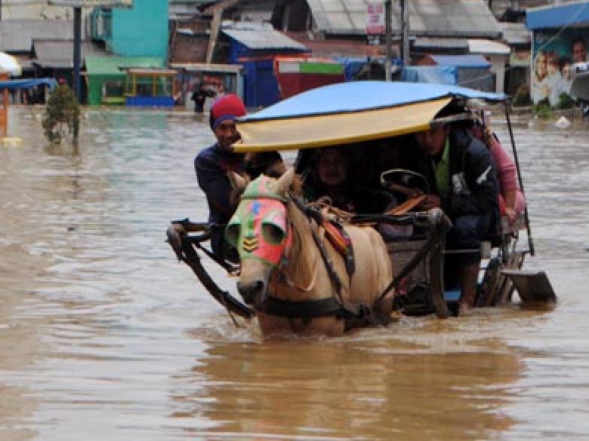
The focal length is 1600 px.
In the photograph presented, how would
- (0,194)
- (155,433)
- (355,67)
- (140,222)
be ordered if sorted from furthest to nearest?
(355,67), (0,194), (140,222), (155,433)

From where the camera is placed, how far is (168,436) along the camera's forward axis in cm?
590

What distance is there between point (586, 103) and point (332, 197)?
44594 millimetres

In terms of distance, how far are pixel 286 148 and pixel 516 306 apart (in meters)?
2.31

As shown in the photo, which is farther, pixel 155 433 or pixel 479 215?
pixel 479 215

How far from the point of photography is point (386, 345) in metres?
8.30

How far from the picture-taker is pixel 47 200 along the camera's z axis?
1754 cm

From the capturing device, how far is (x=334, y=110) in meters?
9.03

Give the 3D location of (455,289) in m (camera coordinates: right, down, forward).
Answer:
(0.97, 0.42, 9.64)

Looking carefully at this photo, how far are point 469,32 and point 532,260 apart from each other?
60.9 m

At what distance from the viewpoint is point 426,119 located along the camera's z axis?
28.7ft

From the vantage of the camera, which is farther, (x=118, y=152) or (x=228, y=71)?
(x=228, y=71)

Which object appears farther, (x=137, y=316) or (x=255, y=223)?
(x=137, y=316)

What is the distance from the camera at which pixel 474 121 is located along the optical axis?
372 inches

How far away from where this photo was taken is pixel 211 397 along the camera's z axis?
683 centimetres

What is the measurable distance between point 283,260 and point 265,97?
61273 millimetres

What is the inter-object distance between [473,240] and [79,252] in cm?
449

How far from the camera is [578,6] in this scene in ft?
181

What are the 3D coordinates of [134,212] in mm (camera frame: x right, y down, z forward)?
(-1636, -77, 16290)

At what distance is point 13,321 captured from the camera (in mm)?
9122

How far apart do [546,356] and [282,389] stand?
1741 millimetres

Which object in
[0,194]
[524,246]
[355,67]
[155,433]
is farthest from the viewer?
[355,67]

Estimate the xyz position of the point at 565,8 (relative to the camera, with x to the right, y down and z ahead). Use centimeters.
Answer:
(962, -754, 5707)
